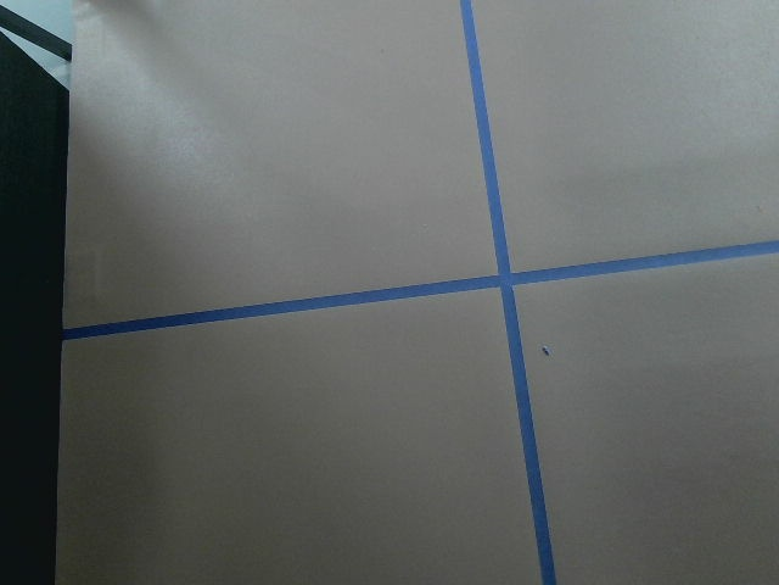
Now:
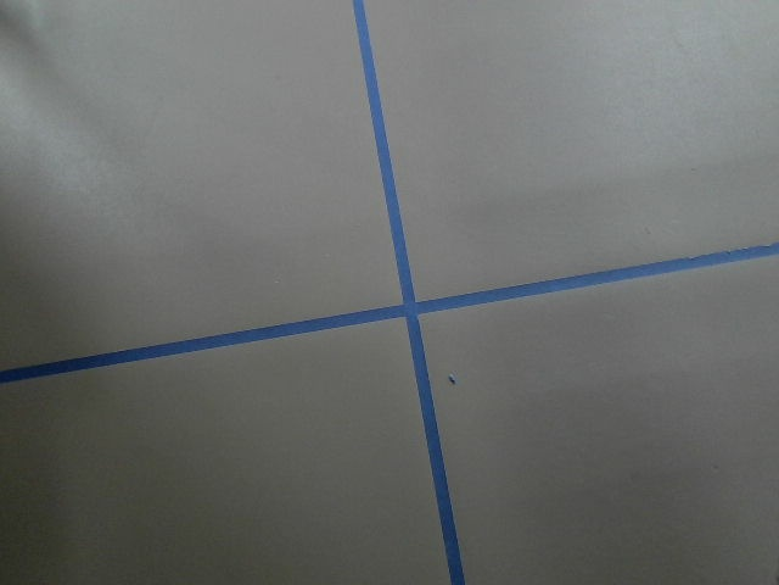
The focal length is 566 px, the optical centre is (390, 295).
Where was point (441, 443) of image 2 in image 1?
[532, 412]
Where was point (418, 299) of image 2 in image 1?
[513, 270]
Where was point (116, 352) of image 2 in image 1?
[224, 309]
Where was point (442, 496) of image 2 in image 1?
[531, 464]
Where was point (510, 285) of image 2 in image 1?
[609, 260]
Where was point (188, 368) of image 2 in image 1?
[289, 327]
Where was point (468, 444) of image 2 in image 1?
[559, 415]
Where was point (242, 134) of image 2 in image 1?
[346, 106]
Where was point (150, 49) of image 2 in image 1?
[260, 24]
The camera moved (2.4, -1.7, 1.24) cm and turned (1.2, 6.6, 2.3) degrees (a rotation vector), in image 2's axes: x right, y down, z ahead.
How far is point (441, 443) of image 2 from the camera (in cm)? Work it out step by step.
Same point in image 1: (532, 412)
Lens distortion: small
Corrected for the turn = (532, 412) rotated by (-1.2, -6.6, -2.3) degrees = (470, 417)
Shift in x = 470 - 441 = 29 px
Pixels from centre = 470 - 390 = 80 px
Depth = (focal length * move right - pixels from centre * move ahead) / shift = (566 * 2.4 - 80 * 1.24) / 29 = (1358.4 - 99.2) / 29 = 1259.2 / 29 = 43.4 cm
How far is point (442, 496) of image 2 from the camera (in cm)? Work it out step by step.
Same point in image 1: (531, 464)
Lens distortion: small
Corrected for the turn = (531, 464) rotated by (-1.2, -6.6, -2.3) degrees = (471, 469)
Shift in x = 471 - 442 = 29 px
Pixels from centre = 471 - 390 = 81 px
Depth = (focal length * move right - pixels from centre * move ahead) / shift = (566 * 2.4 - 81 * 1.24) / 29 = (1358.4 - 100.44) / 29 = 1257.96 / 29 = 43.4 cm
